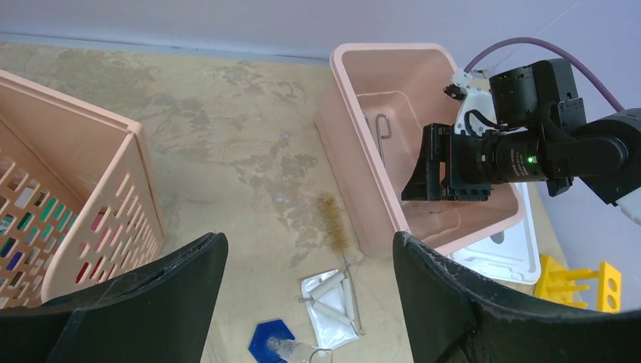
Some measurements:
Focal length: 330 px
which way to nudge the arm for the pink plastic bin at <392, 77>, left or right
right
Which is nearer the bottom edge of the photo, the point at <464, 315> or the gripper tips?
the point at <464, 315>
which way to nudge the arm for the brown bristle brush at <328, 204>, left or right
right
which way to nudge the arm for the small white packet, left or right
right
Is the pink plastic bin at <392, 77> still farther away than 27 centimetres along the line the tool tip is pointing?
yep
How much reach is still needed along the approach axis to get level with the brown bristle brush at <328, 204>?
about 23.0 centimetres
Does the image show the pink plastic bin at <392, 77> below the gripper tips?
nope
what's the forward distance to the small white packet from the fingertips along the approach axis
about 6.2 centimetres
